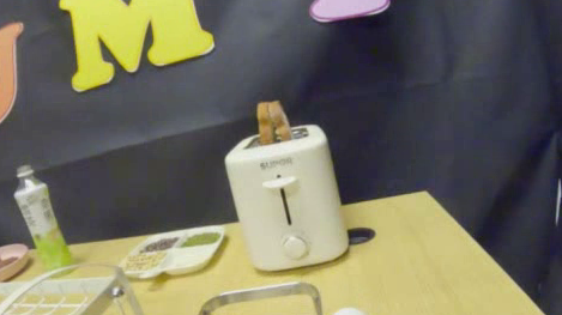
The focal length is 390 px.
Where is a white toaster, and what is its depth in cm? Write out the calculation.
Pixel: (282, 177)
Endpoints: (236, 209), (337, 188)
Apparent size = √((337 - 236)² + (209 - 188)²) = 103 px
Actual size ≈ 11.7 cm
Distance from the camera = focal length · actual size / apparent size = 390 · 11.7 / 103 = 44.3 cm
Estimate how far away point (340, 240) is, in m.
0.453
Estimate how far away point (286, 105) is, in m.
0.738
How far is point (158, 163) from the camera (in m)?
0.756
